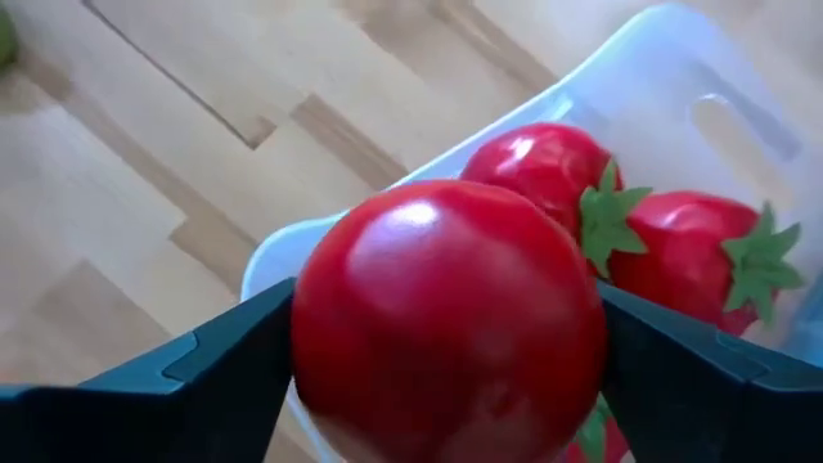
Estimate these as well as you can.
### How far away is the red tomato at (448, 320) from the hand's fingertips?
3.6 cm

